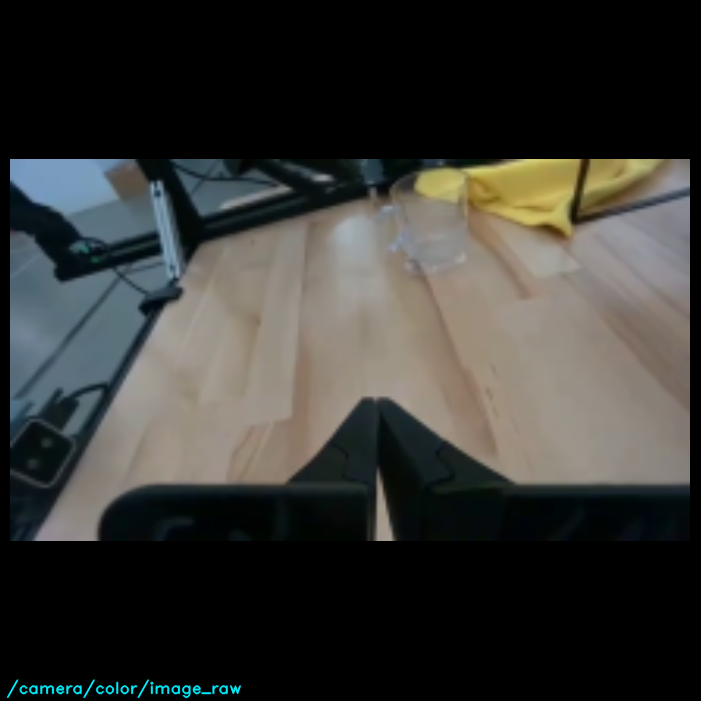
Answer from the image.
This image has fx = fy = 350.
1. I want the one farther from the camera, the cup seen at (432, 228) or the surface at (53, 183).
The surface at (53, 183) sits farther back.
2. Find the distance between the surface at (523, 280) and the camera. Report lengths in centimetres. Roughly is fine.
32 centimeters.
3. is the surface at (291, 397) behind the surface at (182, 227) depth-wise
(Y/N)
N.
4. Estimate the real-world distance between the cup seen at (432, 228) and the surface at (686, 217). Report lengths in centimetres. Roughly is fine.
approx 24 centimeters
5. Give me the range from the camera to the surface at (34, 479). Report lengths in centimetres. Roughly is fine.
The camera is 26 centimeters from the surface at (34, 479).
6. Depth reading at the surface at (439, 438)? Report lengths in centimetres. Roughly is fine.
It's about 8 centimeters away.
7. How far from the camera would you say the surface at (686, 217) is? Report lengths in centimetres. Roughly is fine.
I'd say 32 centimeters.
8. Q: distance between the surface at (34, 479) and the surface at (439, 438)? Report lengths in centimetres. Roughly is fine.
About 32 centimeters apart.
